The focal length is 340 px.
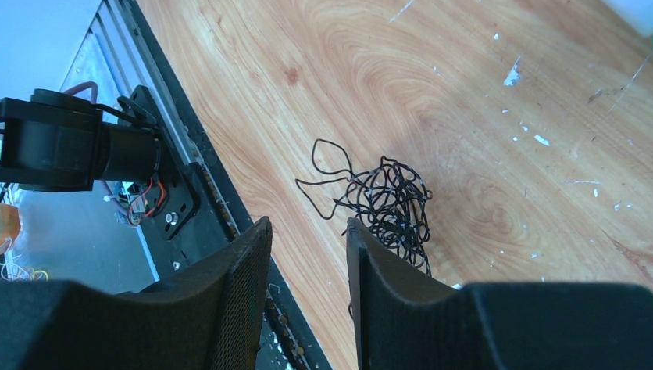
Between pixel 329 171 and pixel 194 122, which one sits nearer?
pixel 329 171

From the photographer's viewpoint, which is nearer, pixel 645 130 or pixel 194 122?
pixel 645 130

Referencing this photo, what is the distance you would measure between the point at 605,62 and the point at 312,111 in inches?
7.52

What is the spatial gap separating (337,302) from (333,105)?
154 millimetres

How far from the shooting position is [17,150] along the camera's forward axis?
0.883ft

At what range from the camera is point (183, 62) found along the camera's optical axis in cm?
39.0

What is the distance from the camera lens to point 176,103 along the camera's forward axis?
0.396m

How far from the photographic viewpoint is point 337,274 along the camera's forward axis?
260 millimetres

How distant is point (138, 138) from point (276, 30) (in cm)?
18.9

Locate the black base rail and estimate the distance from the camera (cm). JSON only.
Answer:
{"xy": [163, 164], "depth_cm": 38.1}

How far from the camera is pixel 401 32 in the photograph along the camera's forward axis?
0.796ft

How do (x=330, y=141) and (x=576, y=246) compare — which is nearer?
(x=576, y=246)

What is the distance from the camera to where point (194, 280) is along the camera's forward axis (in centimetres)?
7.9

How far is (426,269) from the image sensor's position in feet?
0.721

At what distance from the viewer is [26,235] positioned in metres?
0.626

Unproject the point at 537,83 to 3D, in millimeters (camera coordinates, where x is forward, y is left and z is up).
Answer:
(194, -122, 59)

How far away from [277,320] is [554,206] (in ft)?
0.758

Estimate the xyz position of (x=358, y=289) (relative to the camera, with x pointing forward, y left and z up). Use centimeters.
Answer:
(10.0, -0.9, -3.1)
